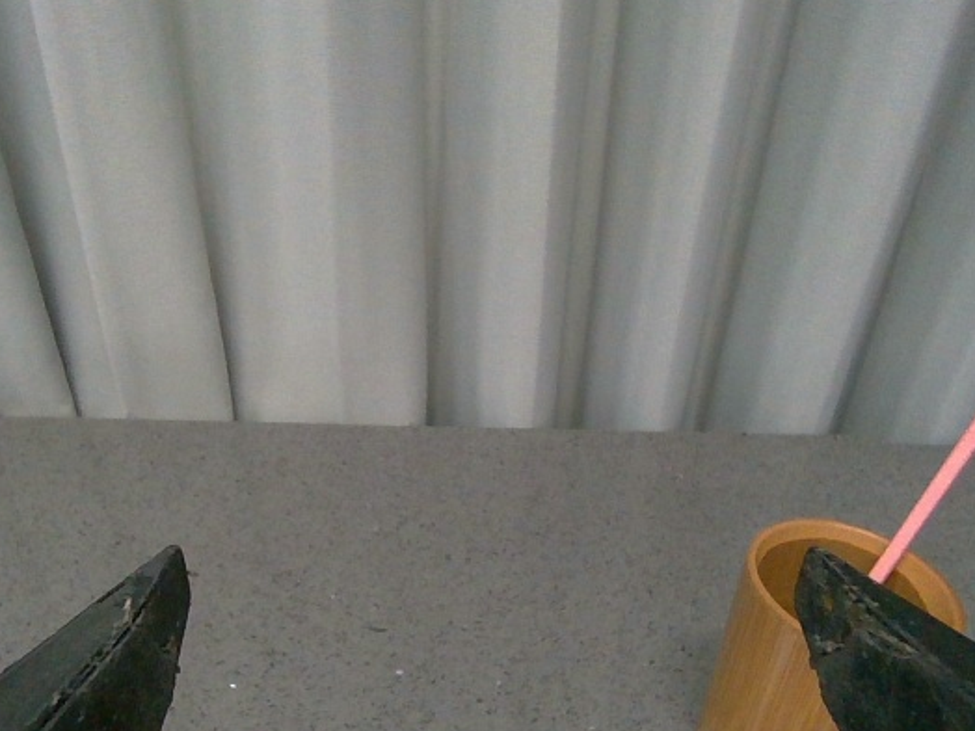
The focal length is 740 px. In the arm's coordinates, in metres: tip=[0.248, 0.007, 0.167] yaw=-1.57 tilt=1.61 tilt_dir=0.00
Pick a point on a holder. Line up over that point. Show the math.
Holder: at (773, 726)
Spot straight below the gripper: below the image
Offset right in the image ≈ 0.138 m
Offset up in the image ≈ 0.136 m
Image right, in the arm's axes = (cos(yaw), sin(yaw)) = (cos(-1.57), sin(-1.57)) = (0.001, -1.000)
Image up, in the arm's axes = (-sin(yaw), cos(yaw)) = (1.000, 0.001)
Move = offset right × image right + offset up × image up = 0.138 × (0.001, -1.000) + 0.136 × (1.000, 0.001) = (0.136, -0.138) m
Target = tip + move = (0.248, 0.007) + (0.136, -0.138) = (0.384, -0.131) m
Distance to move = √(0.136² + (-0.138)²) = 0.194 m
Lined up before moving (within 0.02 m)? 0.194 ≥ 0.02, so no
